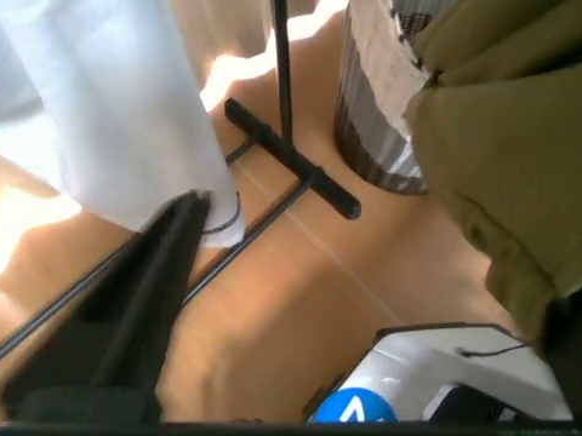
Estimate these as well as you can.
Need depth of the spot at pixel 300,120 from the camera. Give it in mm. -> Looks like 810 millimetres.
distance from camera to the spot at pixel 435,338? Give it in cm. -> It's roughly 45.3 centimetres from the lens.
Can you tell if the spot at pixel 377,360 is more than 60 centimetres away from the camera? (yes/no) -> No.
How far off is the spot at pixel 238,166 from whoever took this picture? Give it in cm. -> The depth is 77.4 centimetres.
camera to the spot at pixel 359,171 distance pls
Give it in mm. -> 749 millimetres or so.
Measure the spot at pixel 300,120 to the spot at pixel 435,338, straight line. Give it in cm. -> They're about 51.8 centimetres apart.
